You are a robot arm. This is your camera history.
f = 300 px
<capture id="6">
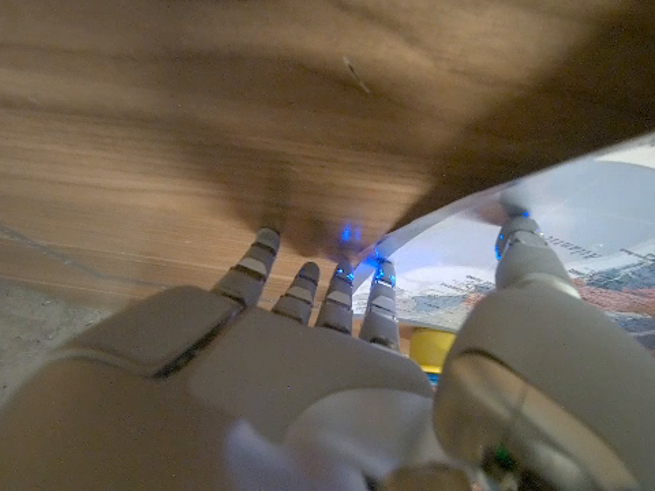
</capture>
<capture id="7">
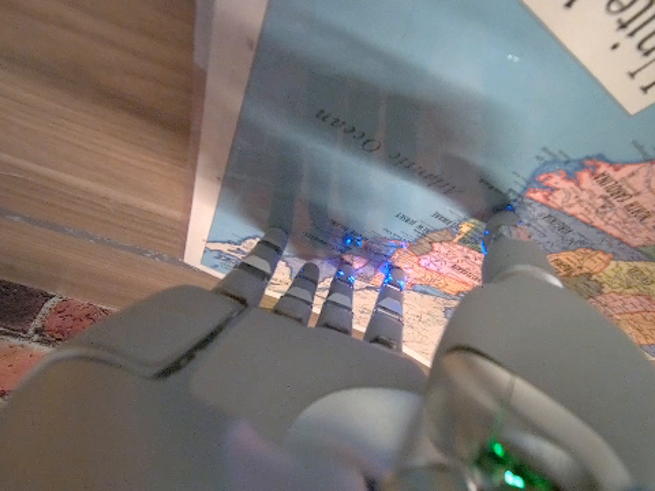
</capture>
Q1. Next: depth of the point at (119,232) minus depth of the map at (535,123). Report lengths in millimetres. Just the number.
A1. 157

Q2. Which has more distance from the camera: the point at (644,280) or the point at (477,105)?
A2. point at (644,280)

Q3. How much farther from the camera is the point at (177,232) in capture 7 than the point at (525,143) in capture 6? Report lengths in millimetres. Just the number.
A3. 133

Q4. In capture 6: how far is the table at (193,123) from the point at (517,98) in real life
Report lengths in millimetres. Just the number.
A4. 112

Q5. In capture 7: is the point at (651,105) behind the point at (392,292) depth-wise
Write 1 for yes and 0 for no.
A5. 0

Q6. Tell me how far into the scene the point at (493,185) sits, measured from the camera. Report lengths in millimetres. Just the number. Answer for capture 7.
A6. 108

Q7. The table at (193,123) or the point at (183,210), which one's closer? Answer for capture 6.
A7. table at (193,123)

